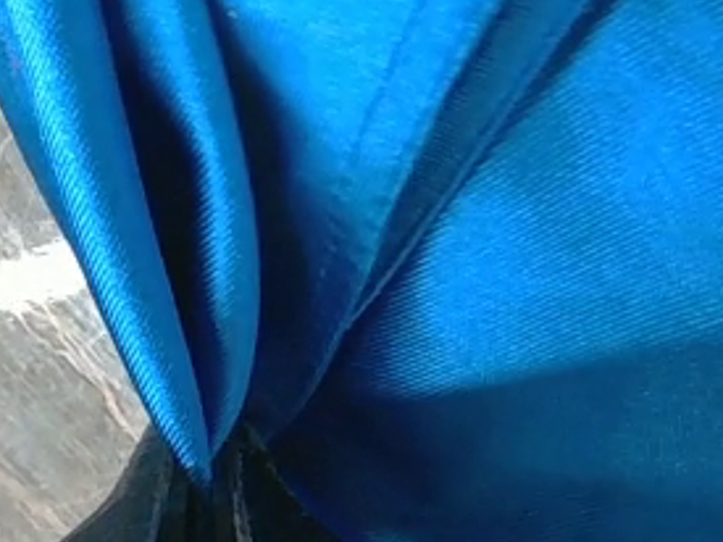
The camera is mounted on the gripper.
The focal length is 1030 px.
Query: Looking at this photo, is the spot at pixel (645, 172) or the spot at pixel (74, 374) farther from where the picture was taken?
Result: The spot at pixel (74, 374)
Query: Judging from the image, how far is the spot at pixel (648, 461) from the spot at pixel (180, 206), in cm?
Result: 5.9 cm
Query: please estimate depth for the spot at pixel (400, 235)
(Unit: cm)
Result: 11.5 cm
